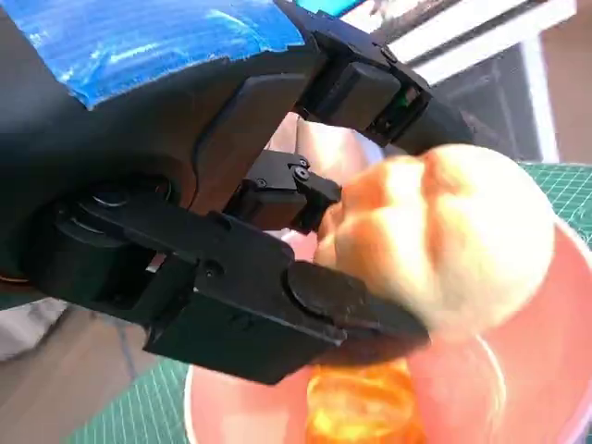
At what distance from the camera does the spot at pixel (437, 30) appear? Report lengths in centimetres. 83.5
From the camera, how far is the spot at pixel (195, 425)? Report lengths in centimetres. 15.4
Depth-wise, the spot at pixel (388, 345) or the spot at pixel (156, 390): which comes first? spot at pixel (388, 345)
Work out how far the spot at pixel (437, 30) is from the spot at pixel (156, 390). Report lengths in centimetres. 90.8
Give the 3D distance separating the spot at pixel (388, 345) and the spot at pixel (195, 425). Report lengths in centimetres. 10.7
